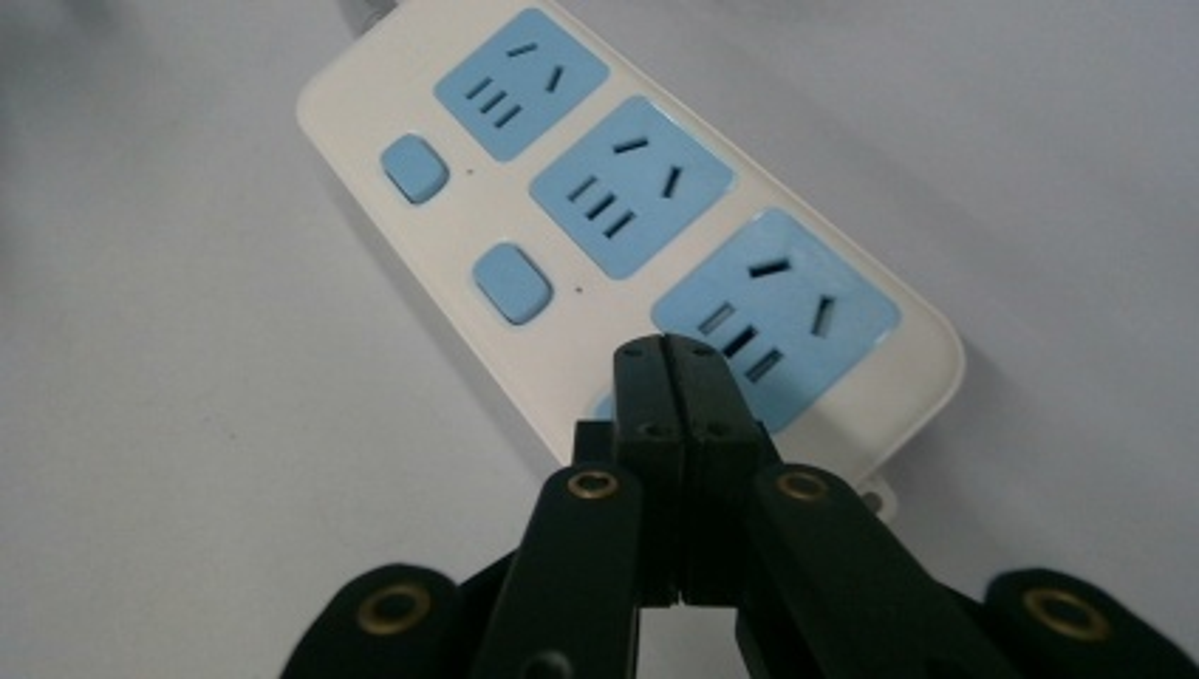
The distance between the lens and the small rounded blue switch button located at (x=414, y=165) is 14.5 centimeters.
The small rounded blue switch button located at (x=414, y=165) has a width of 1.1 centimeters.
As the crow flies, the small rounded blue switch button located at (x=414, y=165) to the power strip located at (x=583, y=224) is 4.6 centimeters.
